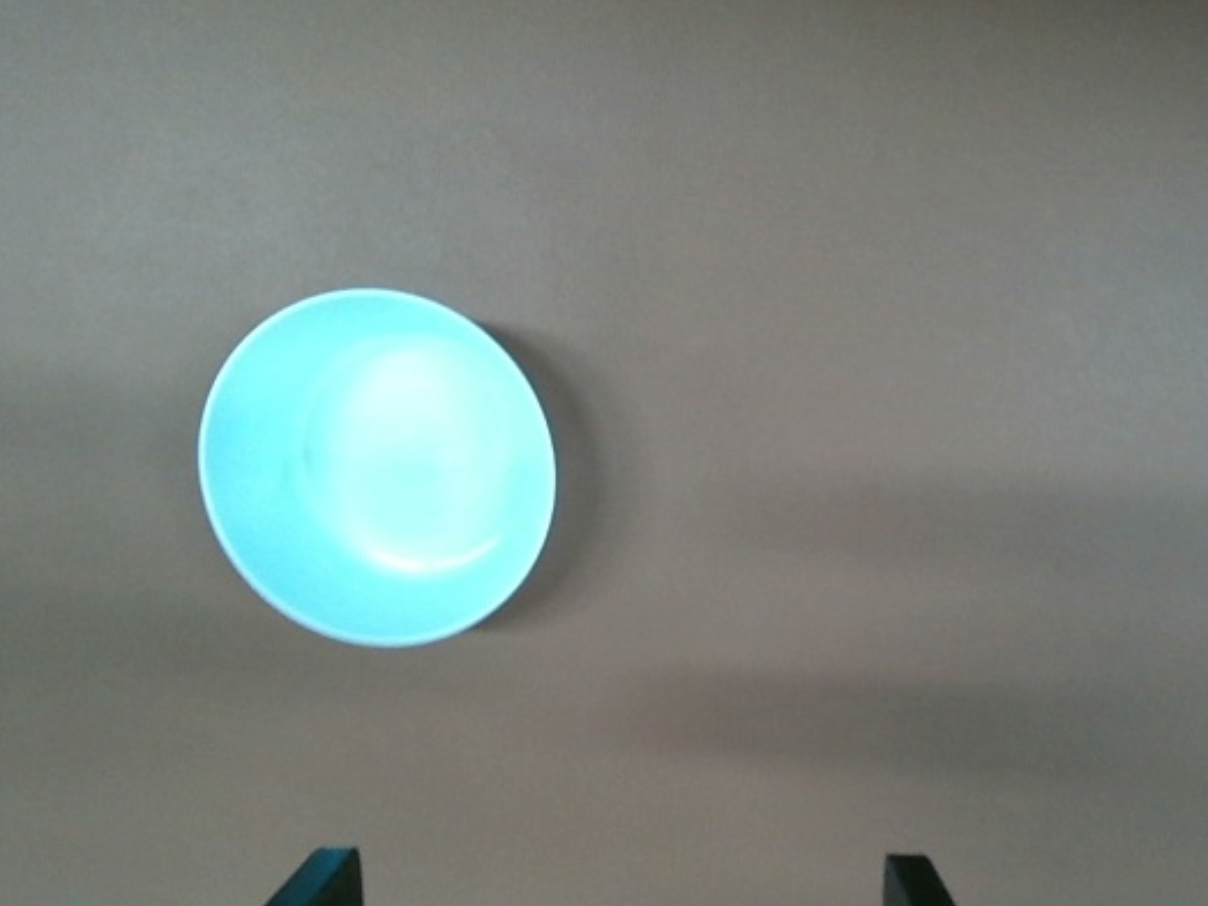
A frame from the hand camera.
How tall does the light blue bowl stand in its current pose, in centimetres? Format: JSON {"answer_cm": 3.9}
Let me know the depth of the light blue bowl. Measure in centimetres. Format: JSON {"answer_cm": 33.5}
